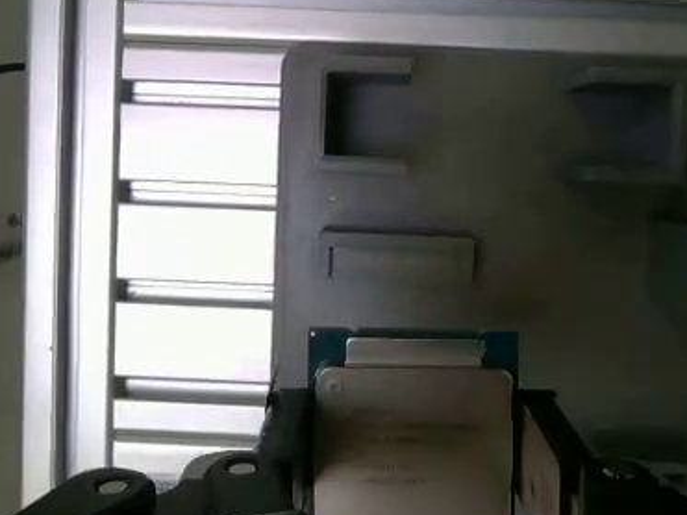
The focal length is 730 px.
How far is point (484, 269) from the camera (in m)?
0.284
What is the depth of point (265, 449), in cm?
13.0
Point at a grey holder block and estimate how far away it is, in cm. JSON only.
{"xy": [636, 108], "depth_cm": 27.5}
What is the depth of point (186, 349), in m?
0.294
